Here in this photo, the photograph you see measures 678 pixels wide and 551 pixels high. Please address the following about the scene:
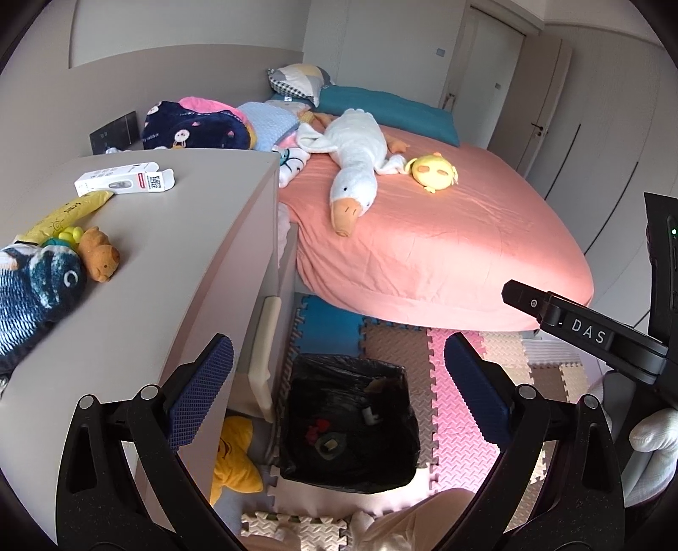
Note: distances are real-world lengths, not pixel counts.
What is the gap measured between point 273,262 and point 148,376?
36.8cm

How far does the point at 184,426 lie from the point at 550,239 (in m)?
1.376

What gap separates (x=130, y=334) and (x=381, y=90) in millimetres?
2994

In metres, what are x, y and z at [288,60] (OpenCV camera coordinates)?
(-0.431, -1.759, 1.640)

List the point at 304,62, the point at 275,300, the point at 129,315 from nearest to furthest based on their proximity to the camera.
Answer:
the point at 129,315, the point at 275,300, the point at 304,62

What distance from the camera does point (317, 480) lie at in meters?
0.458

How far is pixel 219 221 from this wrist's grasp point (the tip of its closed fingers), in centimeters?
16.1

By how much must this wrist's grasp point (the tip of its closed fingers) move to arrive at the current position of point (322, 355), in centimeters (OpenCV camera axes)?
(-4.9, 19.7, 55.7)

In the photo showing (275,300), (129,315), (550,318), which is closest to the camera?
(550,318)

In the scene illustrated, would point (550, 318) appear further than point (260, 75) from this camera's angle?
No

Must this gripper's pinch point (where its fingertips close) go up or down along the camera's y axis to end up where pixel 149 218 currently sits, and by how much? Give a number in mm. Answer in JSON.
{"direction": "up", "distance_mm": 86}

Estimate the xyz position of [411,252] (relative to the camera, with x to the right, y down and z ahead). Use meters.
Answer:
(0.223, -0.055, 0.797)

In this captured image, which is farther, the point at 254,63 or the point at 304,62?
the point at 304,62

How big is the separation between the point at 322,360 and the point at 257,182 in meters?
0.534

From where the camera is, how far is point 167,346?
131 millimetres

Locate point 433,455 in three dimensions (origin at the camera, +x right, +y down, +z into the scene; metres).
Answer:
(0.316, 0.629, 0.684)

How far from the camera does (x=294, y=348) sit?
3.046 ft

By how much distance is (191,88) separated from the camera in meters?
0.649

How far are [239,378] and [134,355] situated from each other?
371mm

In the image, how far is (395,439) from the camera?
634 millimetres

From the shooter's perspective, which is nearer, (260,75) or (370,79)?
(260,75)

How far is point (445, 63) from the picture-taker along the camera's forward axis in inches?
78.32

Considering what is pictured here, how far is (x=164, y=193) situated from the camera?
0.238m

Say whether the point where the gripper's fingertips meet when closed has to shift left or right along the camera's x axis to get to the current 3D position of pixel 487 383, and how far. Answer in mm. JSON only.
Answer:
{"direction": "right", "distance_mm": 49}

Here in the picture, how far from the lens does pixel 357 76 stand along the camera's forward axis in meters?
2.192

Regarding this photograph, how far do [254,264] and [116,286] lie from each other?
19.0 cm

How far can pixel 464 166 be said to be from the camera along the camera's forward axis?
1.331 m
